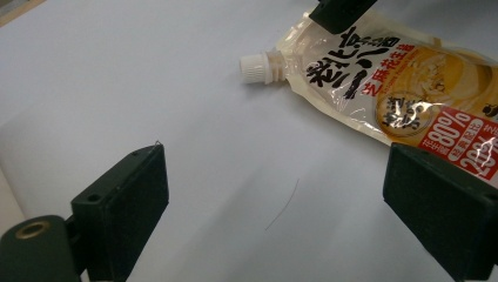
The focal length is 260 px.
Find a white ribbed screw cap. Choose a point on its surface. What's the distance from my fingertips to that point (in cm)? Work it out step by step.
Where the fingertips would meet: pixel (270, 158), depth ≈ 11.4 cm
White ribbed screw cap: pixel (255, 65), depth ≈ 15.8 cm
Forward = object depth - fingertip depth = 15.8 - 11.4 = 4.4 cm
Right of the fingertips ≈ -0.6 cm
Down from the fingertips ≈ -5.5 cm
Distance = √(forward² + right² + down²) = √(4.4² + (-0.6)² + (-5.5)²) = 7.1 cm
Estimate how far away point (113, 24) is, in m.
0.24
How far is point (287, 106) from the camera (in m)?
0.16
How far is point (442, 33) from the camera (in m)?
0.17
